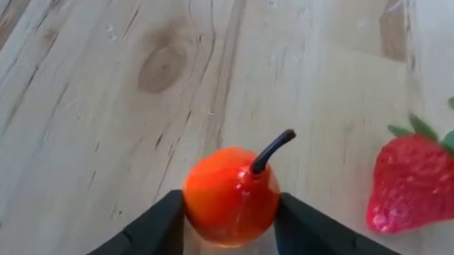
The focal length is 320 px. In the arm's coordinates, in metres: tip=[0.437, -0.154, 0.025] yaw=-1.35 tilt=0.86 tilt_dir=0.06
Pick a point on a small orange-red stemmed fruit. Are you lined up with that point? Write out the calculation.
Small orange-red stemmed fruit: at (230, 194)
Where the gripper would land if lowered vertically: (227, 210)
Error right in the image ≈ -0.005 m
Error up in the image ≈ -0.002 m
Image right, in the arm's axes = (cos(yaw), sin(yaw)) = (cos(-1.35), sin(-1.35)) = (0.219, -0.976)
Image up, in the arm's axes = (-sin(yaw), cos(yaw)) = (0.976, 0.219)
Move = error right * image right + error up * image up = -0.005 * (0.219, -0.976) + (-0.002) * (0.976, 0.219) = (-0.003, 0.004) m
Goal = tip + move = (0.437, -0.154) + (-0.003, 0.004) = (0.434, -0.150) m
Length of the move = sqrt((-0.003)^2 + 0.004^2) = 0.005 m
Lined up (within 0.02 m)? 0.005 < 0.02, so yes
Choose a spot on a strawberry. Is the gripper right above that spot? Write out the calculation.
Strawberry: at (423, 183)
Where the gripper would land if lowered vertically: (227, 210)
Error right in the image ≈ 0.057 m
Error up in the image ≈ 0.004 m
Image right, in the arm's axes = (cos(yaw), sin(yaw)) = (cos(-1.35), sin(-1.35)) = (0.219, -0.976)
Image up, in the arm's axes = (-sin(yaw), cos(yaw)) = (0.976, 0.219)
Move = error right * image right + error up * image up = 0.057 * (0.219, -0.976) + 0.004 * (0.976, 0.219) = (0.016, -0.055) m
Goal = tip + move = (0.437, -0.154) + (0.016, -0.055) = (0.453, -0.209) m
Length of the move = sqrt(0.016^2 + (-0.055)^2) = 0.057 m
Lined up (within 0.02 m)? 0.057 >= 0.02, so no
